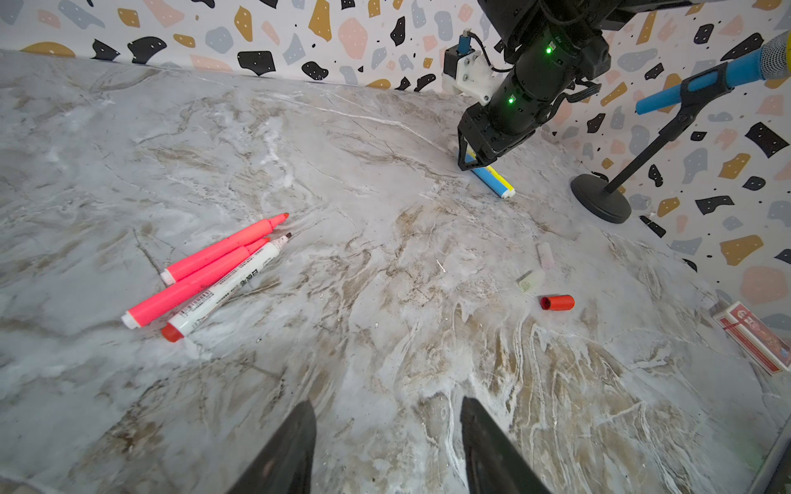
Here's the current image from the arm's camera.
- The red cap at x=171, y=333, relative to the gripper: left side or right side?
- Left!
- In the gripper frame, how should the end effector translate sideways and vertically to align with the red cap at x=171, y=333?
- Go 0.160 meters to the left and 0.050 meters down.
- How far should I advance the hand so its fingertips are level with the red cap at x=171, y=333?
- 0.095 meters or so.
